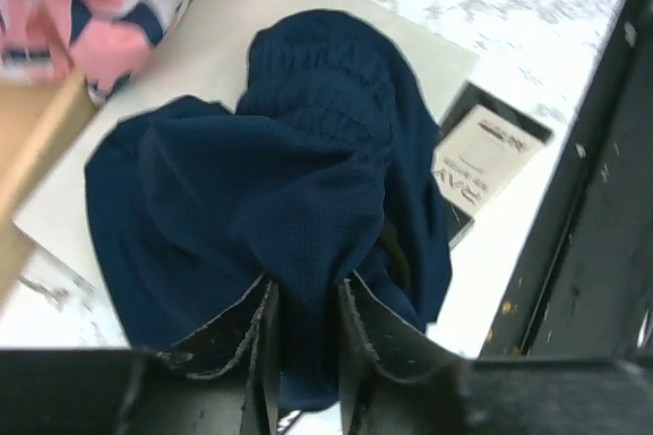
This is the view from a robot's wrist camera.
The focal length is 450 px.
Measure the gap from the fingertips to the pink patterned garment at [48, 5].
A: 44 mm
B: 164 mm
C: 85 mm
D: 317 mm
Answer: D
